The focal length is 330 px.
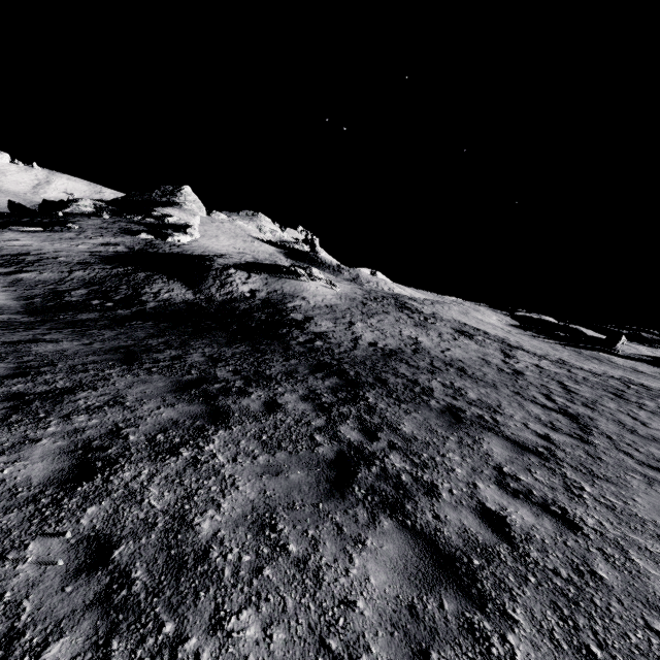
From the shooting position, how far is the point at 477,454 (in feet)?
18.8

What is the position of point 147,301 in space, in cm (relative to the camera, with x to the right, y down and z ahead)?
(-1126, -176, 2042)

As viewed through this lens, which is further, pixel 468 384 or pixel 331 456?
pixel 468 384

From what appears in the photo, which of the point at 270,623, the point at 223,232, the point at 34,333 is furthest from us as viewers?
the point at 223,232

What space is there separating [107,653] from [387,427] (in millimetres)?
4942

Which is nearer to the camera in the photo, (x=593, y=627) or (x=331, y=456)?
(x=593, y=627)

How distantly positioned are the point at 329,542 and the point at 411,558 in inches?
31.9

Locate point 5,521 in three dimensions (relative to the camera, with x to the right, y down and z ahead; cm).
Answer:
(-283, 167, 288)

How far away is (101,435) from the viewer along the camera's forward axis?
178 inches

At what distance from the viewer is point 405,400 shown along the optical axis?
8.14 metres

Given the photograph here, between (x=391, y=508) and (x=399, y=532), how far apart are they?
37cm

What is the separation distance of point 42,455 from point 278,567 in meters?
3.18

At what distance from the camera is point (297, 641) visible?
7.45 feet

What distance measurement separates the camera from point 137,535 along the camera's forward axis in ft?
9.66

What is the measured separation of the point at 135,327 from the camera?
13547 mm

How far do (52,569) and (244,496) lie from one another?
5.46ft

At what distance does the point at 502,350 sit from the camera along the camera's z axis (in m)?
21.4

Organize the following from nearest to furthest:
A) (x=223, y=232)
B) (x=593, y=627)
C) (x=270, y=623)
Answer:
(x=270, y=623)
(x=593, y=627)
(x=223, y=232)

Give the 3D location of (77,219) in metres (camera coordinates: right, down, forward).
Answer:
(-36.53, -16.06, 47.81)

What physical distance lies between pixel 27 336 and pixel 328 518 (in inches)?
434

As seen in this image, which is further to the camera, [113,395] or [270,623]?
[113,395]

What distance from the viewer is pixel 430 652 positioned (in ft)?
7.75

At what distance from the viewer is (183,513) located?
3.31 m
